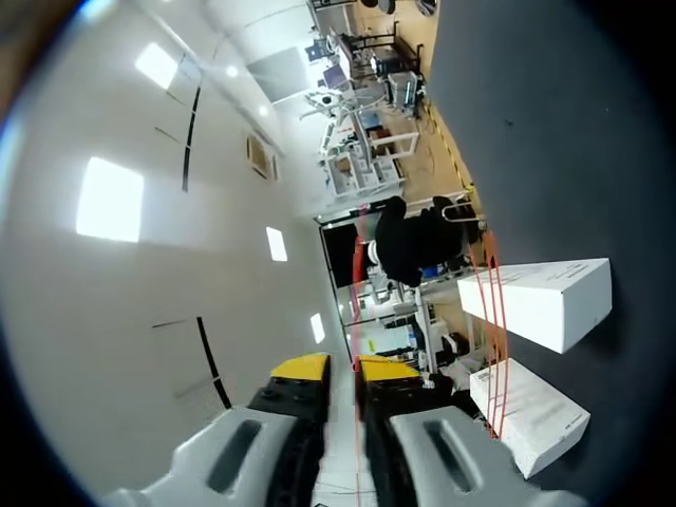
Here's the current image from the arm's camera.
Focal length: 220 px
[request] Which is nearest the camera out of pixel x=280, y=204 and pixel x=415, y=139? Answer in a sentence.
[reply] Pixel x=415, y=139 is the nearer one.
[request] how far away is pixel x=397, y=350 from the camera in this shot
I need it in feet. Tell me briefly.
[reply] 10.6 ft or so.
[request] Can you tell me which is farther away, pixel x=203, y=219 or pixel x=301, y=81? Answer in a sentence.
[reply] Pixel x=301, y=81 lies farther out.
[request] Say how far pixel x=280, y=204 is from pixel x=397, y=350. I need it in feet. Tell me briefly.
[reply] Somewhere around 11.5 ft.
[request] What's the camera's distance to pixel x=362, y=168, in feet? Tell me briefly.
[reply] Roughly 14.4 ft.
